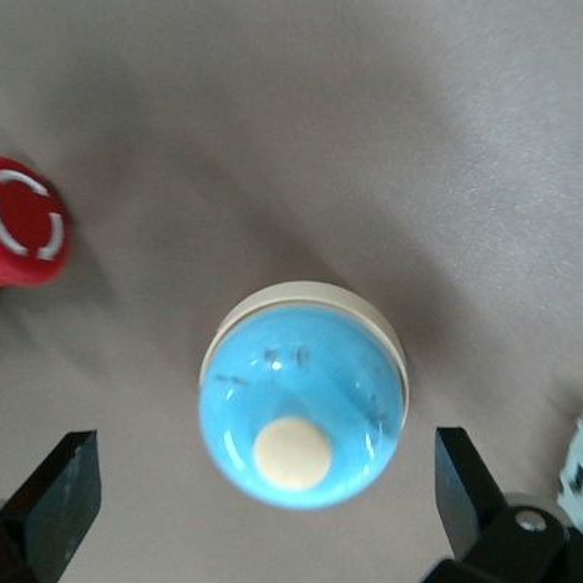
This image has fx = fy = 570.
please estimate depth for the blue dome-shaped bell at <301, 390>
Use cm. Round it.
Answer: 14
